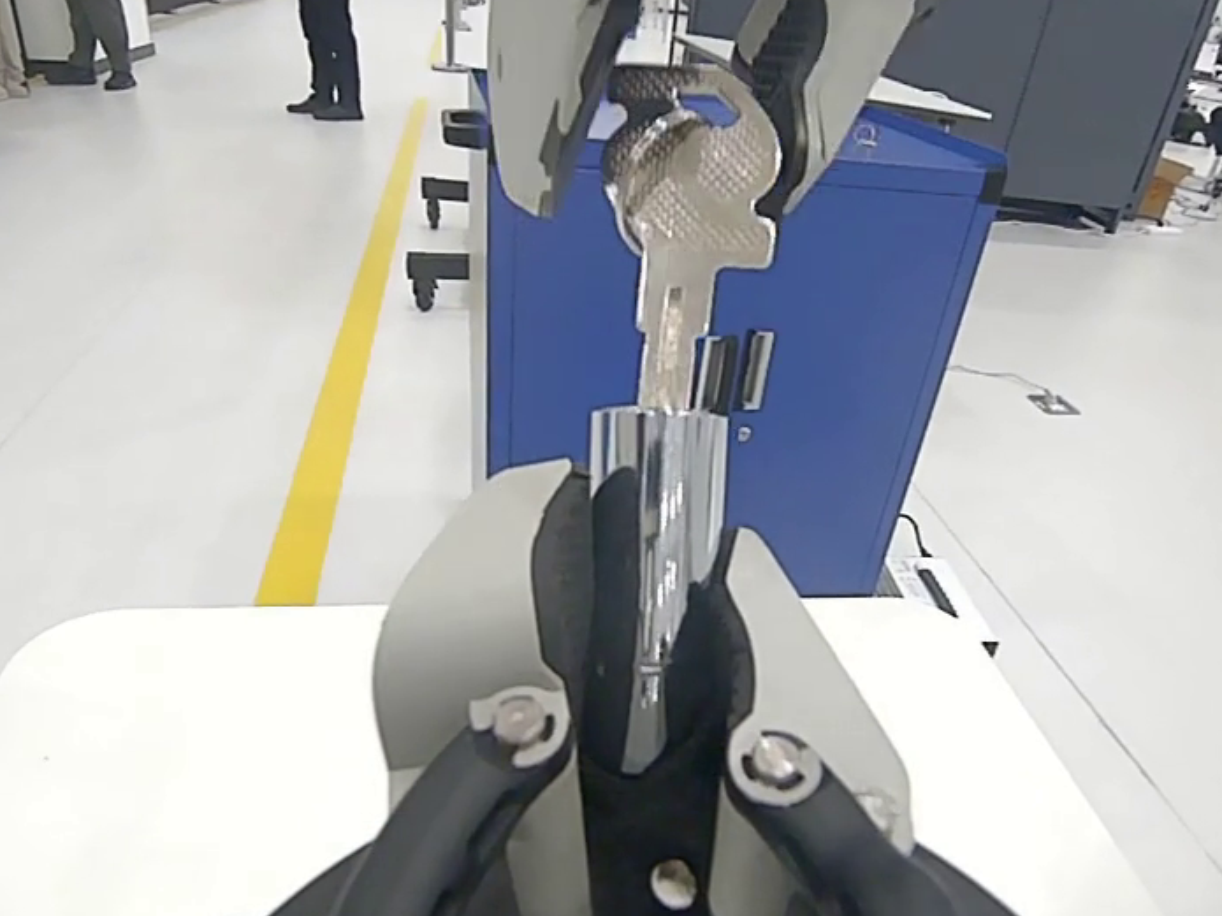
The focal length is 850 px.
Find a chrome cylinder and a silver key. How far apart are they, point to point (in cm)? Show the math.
Chrome cylinder: pixel (670, 458), depth ≈ 10.8 cm
Silver key: pixel (686, 181), depth ≈ 11.7 cm
Difference across the image ≈ 4.0 cm
Depth difference = 11.7 − 10.8 = 0.9 cm
Total distance = √(difference across the image² + depth difference²) = √(4.0² + 0.9²) = 4.1 cm
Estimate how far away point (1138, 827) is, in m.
1.278
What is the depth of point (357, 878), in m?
0.074
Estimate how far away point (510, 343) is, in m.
1.007
